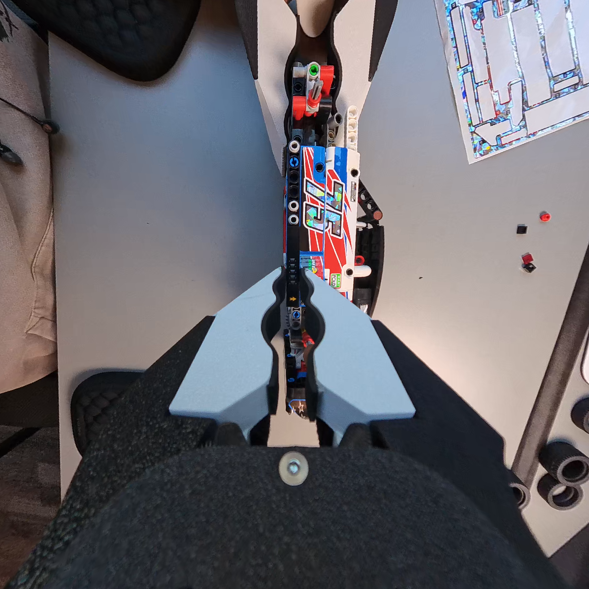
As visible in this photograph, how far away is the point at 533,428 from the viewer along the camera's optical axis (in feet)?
1.00

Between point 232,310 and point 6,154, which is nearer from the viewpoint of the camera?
point 232,310

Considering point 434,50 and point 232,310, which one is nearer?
point 232,310

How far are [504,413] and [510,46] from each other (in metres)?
0.39

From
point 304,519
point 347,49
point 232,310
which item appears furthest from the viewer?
point 347,49

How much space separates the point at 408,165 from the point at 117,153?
30.6 cm

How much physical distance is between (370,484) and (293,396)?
125mm

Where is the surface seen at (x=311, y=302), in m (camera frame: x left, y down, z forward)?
(-0.007, 0.003, 0.104)

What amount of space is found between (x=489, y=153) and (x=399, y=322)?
0.637 feet

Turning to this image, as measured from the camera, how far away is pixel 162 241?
279 millimetres

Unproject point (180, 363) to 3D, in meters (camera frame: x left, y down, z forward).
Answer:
(0.035, 0.021, 0.076)

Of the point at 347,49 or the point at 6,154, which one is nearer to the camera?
the point at 347,49

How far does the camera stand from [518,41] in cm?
23.3

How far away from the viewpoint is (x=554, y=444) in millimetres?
304

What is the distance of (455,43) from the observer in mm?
235

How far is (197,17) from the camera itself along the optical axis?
0.24 metres

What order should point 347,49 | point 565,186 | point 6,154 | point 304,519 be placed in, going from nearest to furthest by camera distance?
point 304,519
point 347,49
point 6,154
point 565,186

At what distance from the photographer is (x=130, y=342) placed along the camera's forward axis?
0.989 feet

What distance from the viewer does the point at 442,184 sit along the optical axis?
0.849 ft

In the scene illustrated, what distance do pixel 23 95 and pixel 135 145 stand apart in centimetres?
9.2

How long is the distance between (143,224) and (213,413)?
280 millimetres

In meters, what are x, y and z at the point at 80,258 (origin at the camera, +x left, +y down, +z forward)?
(0.243, -0.041, 0.284)

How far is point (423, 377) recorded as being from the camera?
7.3 cm
